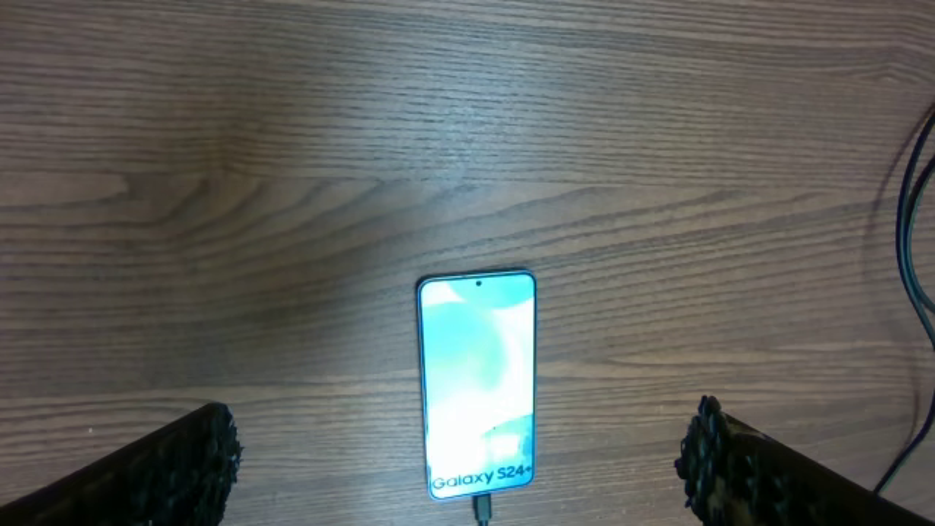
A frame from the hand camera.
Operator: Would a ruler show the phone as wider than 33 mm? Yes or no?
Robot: yes
